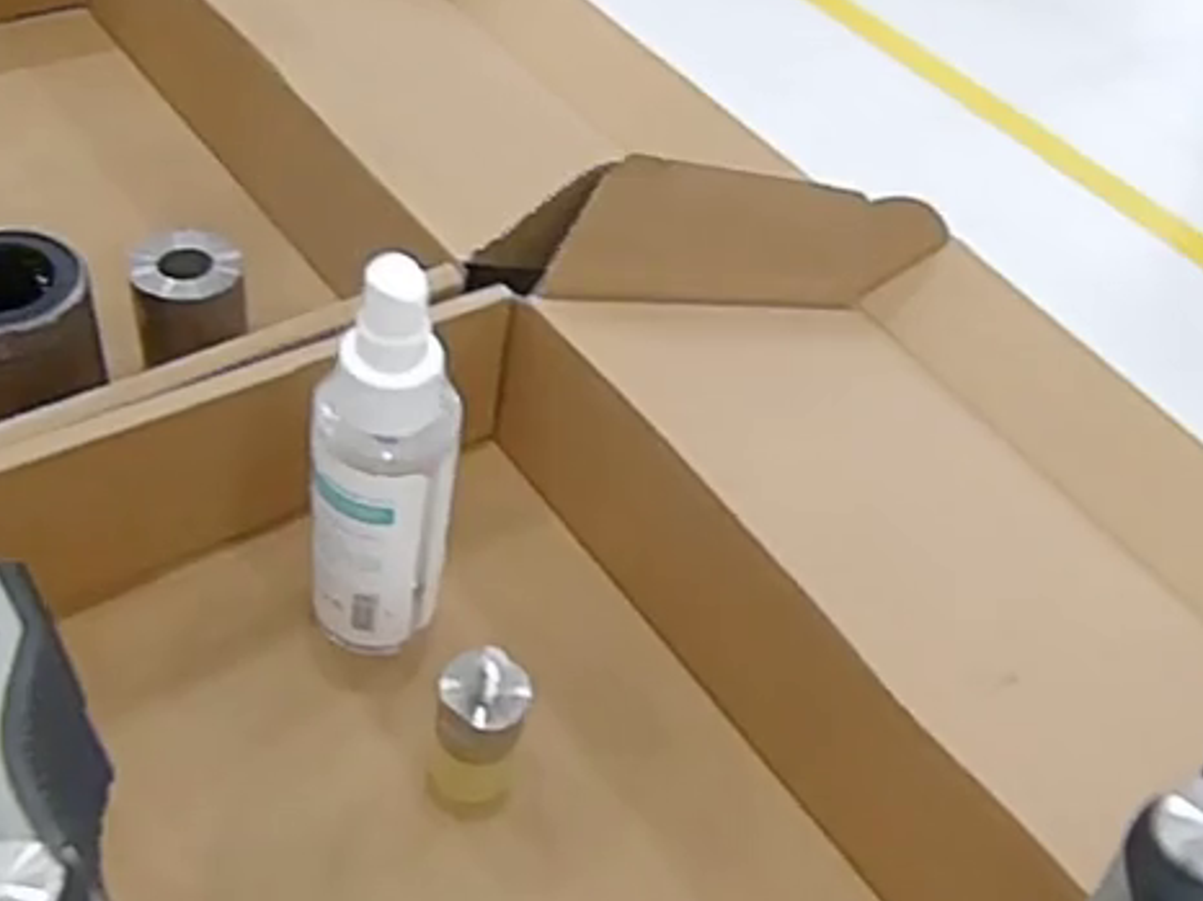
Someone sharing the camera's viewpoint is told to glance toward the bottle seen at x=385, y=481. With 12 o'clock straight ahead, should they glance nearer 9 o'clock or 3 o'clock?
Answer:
9 o'clock.
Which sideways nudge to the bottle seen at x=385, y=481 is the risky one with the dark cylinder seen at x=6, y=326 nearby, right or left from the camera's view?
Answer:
Left.
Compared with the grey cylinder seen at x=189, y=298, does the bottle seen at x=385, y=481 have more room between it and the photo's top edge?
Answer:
Yes.
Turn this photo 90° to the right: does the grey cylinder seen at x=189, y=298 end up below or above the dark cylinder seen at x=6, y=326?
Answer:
Below.
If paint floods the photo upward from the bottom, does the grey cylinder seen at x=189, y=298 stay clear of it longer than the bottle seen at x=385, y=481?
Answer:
Yes.
